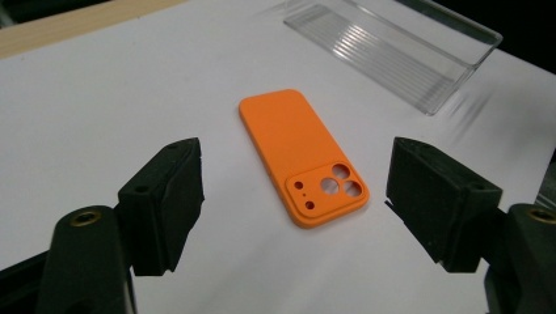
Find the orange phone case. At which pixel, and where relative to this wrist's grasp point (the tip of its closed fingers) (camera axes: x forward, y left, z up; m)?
(302, 158), offset (0.150, -0.013, 0.004)

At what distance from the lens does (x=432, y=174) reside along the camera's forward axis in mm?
81

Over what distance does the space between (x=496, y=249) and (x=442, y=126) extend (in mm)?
304

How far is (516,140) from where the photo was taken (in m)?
0.335

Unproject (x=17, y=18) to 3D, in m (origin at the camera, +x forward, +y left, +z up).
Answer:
(1.309, 1.197, 0.638)

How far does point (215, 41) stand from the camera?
374mm

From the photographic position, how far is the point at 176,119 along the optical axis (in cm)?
28.6

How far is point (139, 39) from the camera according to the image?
0.355 m

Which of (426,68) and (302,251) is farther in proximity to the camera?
(426,68)

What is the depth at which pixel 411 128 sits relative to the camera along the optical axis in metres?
0.323

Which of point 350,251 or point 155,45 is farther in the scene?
point 155,45

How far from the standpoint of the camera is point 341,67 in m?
0.376

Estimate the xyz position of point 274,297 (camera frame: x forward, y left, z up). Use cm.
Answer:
(20.1, 0.1, -10.1)

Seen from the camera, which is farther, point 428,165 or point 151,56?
point 151,56

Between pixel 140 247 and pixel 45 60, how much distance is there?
0.354 metres

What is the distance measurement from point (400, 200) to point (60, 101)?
1.063 ft

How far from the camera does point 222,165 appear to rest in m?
0.261
